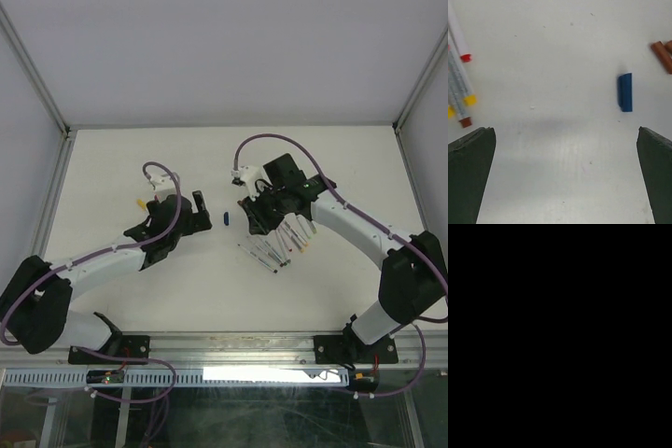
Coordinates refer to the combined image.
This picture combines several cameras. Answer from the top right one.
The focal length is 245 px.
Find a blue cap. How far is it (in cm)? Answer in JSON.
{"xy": [626, 92], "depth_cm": 25.7}
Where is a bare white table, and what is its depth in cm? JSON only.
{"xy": [552, 14], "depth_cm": 25.1}
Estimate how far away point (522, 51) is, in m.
0.238
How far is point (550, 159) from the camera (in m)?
0.236
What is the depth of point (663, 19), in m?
0.292
